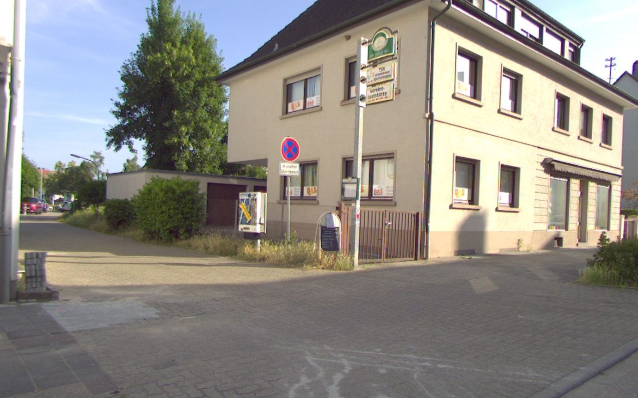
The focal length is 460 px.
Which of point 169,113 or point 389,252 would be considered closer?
point 389,252

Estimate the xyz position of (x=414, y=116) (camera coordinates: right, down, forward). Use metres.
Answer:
(2.71, -2.25, 13.14)

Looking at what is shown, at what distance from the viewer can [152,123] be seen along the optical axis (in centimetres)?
3269

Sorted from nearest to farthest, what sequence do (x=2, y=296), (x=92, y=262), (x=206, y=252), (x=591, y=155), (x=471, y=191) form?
(x=2, y=296), (x=92, y=262), (x=206, y=252), (x=471, y=191), (x=591, y=155)

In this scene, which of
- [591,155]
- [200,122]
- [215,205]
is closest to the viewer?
[591,155]

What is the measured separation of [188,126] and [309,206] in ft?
51.7

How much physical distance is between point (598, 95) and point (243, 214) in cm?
1764

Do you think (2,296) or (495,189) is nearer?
(2,296)

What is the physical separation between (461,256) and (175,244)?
29.2ft

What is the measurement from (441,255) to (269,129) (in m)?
8.83

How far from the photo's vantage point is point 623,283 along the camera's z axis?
9.49 m

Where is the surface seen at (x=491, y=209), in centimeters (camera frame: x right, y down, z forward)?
(563, 34, 1513)

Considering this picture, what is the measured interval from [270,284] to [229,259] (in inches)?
134

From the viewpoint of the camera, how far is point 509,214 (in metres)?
15.9

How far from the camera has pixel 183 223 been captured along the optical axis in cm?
1562

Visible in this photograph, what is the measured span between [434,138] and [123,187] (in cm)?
1674

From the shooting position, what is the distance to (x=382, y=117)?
46.1 feet

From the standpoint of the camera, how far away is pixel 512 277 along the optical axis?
33.1ft

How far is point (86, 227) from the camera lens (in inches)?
877

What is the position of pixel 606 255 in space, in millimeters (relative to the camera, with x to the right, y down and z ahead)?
(6768, 1292, 10975)

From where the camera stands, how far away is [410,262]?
1180 centimetres

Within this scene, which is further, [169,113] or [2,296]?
[169,113]

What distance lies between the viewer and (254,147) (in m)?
19.5
